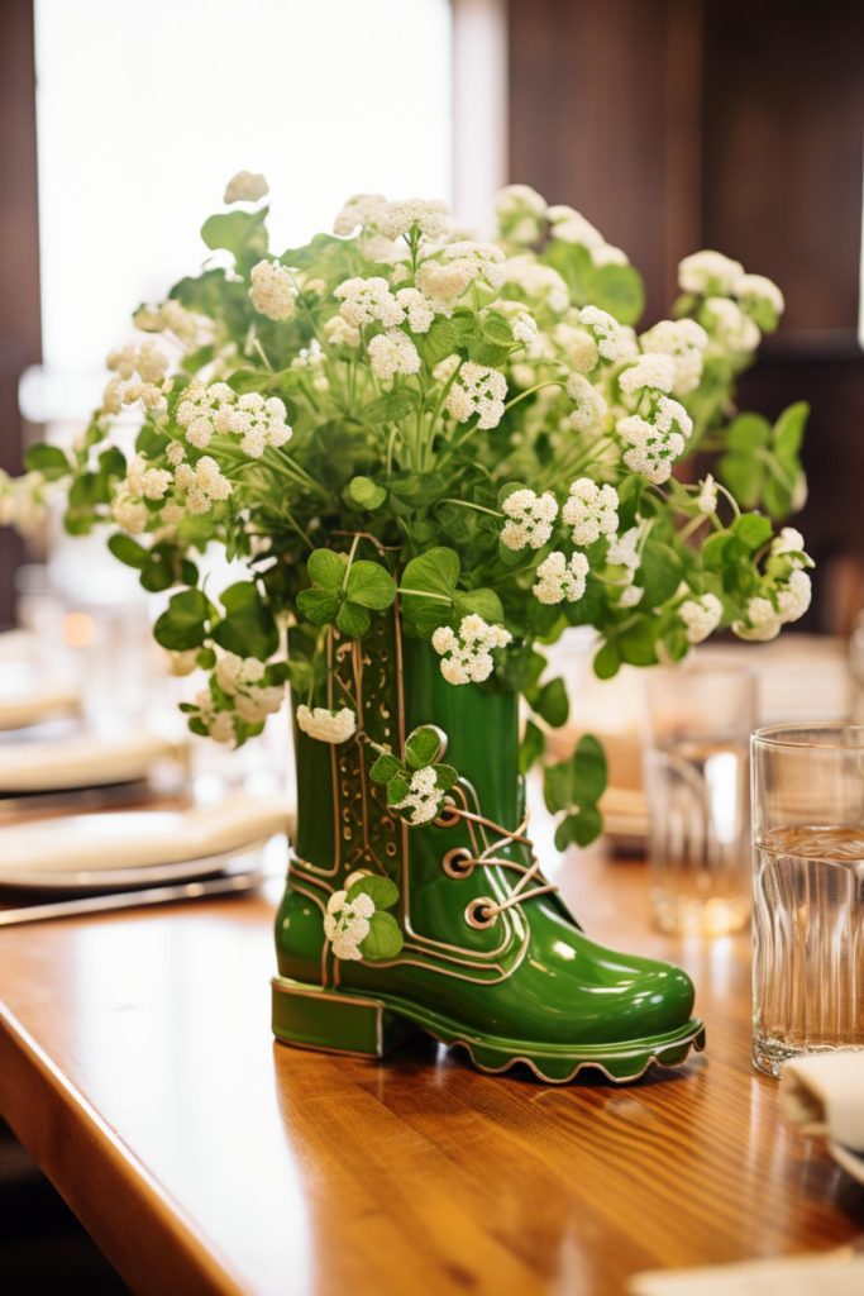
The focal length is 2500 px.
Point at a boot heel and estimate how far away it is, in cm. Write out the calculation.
Position in the image: (334, 1020)
Endpoints: (273, 1006), (414, 1033)
Size in pixels = √((414 - 273)² + (1033 - 1006)²) = 144 px
Physical size ≈ 5.4 cm
Distance from the camera = focal length · physical size / size in pixels = 2500 · 5.4 / 144 = 93.8 cm
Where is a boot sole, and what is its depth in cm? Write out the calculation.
Position in the image: (486, 1054)
Endpoints: (276, 1015), (700, 1049)
Size in pixels = √((700 - 276)² + (1049 - 1015)²) = 425 px
Physical size ≈ 15.8 cm
Distance from the camera = focal length · physical size / size in pixels = 2500 · 15.8 / 425 = 92.9 cm
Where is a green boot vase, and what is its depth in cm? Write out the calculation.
Position in the image: (452, 899)
Endpoints: (332, 638), (573, 1073)
Size in pixels = √((573 - 332)² + (1073 - 638)²) = 497 px
Physical size ≈ 18.4 cm
Distance from the camera = focal length · physical size / size in pixels = 2500 · 18.4 / 497 = 92.6 cm
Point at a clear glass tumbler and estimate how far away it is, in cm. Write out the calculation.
Position in the image: (700, 796)
Endpoints: (700, 663), (700, 930)
Size in pixels = 930 - 663 = 267 px
Physical size ≈ 12.5 cm
Distance from the camera = focal length · physical size / size in pixels = 2500 · 12.5 / 267 = 117.0 cm
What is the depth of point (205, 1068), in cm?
92.4
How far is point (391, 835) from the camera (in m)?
0.936
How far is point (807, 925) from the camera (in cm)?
91.0
